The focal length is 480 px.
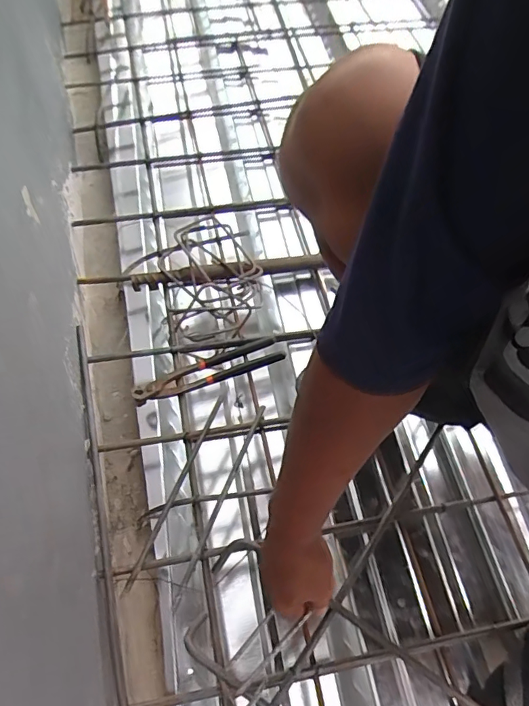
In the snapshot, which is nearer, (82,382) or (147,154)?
(82,382)

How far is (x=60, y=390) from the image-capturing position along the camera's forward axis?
0.598 m

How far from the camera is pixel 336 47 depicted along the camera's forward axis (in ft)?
4.340

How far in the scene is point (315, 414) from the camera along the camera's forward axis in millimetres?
341

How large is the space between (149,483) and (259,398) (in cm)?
26.0

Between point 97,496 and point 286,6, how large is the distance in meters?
1.285

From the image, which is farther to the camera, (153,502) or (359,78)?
(153,502)

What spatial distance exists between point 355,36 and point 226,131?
0.445 meters

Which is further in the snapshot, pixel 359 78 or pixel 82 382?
pixel 82 382

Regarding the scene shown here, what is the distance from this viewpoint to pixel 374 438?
1.172ft

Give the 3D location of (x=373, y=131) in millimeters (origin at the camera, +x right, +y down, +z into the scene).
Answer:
(85, -171, 392)

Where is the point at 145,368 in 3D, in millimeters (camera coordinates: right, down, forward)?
(-190, 27, 768)

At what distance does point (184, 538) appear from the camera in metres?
0.647

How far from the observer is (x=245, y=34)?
3.857ft

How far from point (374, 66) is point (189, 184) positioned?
77.9 cm

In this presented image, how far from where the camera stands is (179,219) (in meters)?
0.895

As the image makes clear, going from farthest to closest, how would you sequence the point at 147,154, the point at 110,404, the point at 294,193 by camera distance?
the point at 147,154
the point at 110,404
the point at 294,193

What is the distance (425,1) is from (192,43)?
668mm

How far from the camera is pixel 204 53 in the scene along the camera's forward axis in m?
1.168

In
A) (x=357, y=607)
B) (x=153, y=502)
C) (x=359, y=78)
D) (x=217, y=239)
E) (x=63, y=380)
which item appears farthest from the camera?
(x=217, y=239)

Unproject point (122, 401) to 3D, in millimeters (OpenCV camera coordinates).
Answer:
(-232, 81, 776)

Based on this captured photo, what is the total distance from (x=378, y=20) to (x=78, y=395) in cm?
119.8

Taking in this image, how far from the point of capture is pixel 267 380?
86.6 centimetres
